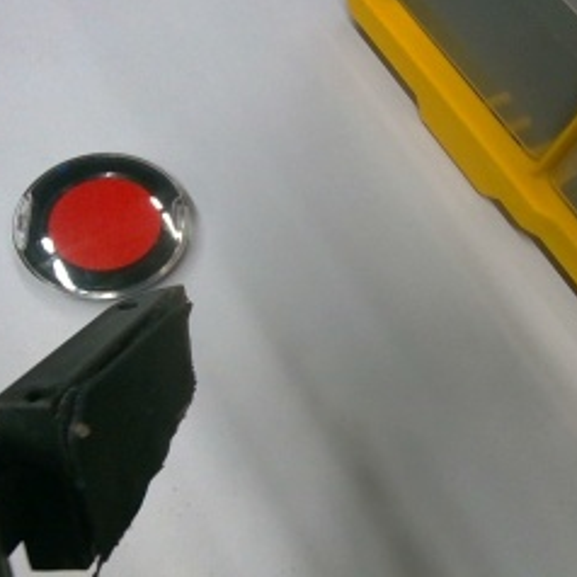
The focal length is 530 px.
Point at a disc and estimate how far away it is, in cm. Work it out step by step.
Position in the image: (105, 224)
Endpoints: (15, 225), (187, 225)
Size in the image = 187 - 15 = 172 px
Physical size: about 6.2 cm
Distance = focal length * physical size / size in the image = 530 * 6.2 / 172 = 19.1 cm
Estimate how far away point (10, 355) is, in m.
0.181
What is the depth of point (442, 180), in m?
0.247
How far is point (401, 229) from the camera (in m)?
0.232
